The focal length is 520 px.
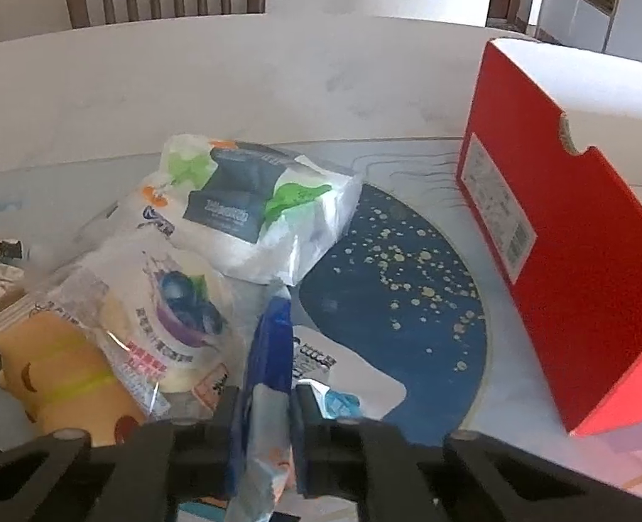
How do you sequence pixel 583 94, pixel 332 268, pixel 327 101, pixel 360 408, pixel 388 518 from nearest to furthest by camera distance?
1. pixel 388 518
2. pixel 360 408
3. pixel 332 268
4. pixel 583 94
5. pixel 327 101

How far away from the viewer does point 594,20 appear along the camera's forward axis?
2316 millimetres

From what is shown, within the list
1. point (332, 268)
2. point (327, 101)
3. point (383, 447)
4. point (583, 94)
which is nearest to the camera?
point (383, 447)

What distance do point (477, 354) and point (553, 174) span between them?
0.325ft

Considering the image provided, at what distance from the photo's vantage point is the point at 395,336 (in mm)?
267

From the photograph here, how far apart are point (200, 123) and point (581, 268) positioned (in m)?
0.30

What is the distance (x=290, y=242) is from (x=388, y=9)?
1171 mm

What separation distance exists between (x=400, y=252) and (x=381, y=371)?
0.281ft

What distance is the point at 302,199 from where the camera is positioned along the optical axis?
270 mm

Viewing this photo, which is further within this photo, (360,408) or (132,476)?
(360,408)

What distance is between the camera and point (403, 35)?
1.872 feet

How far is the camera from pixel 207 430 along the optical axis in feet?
0.33

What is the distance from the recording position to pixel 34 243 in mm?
292

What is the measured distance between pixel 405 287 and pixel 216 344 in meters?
0.13

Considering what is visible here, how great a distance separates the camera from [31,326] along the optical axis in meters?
0.19

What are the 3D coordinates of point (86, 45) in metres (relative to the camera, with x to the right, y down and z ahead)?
(-0.255, -0.243, 0.512)

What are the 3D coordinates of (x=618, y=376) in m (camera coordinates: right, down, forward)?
(0.126, 0.047, 0.192)

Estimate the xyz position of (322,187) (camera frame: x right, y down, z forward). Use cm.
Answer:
(0.1, -3.9, 27.9)

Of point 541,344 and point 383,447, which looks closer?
point 383,447

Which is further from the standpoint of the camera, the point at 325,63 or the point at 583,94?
the point at 325,63

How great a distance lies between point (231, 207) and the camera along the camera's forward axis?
0.919 ft

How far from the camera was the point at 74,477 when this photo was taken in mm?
72

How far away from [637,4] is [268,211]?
257.9 centimetres
